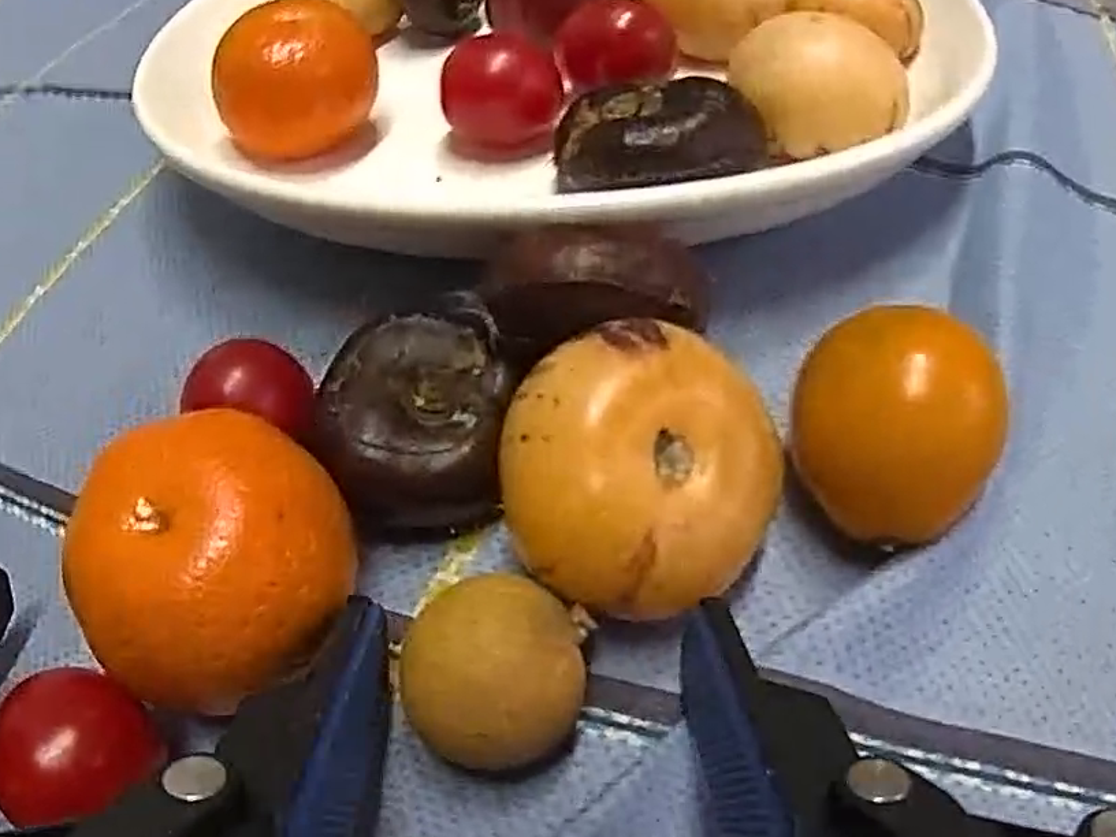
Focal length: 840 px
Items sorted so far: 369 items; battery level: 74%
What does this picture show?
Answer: A gripper with blue-lined jaws is reaching toward a small round tan fruit among other produce on a cloth, with a plate of more produce behind.
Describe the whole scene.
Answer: Assorted round produce in orange, red, yellow, tan and dark brown lies on a blue-grey cloth with dark and yellow lines. Behind it is a white plate holding more of the same kinds of items. Two black and blue gripper jaws reach in from the bottom, on either side of a small tan fruit.
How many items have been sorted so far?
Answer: 369 items
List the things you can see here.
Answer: Plate, orange citrus fruits, small red fruits, dark brown rounded items, yellow and tan fruits, patterned cloth, gripper jaws
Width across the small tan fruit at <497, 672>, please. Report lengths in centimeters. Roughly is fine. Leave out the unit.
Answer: 3
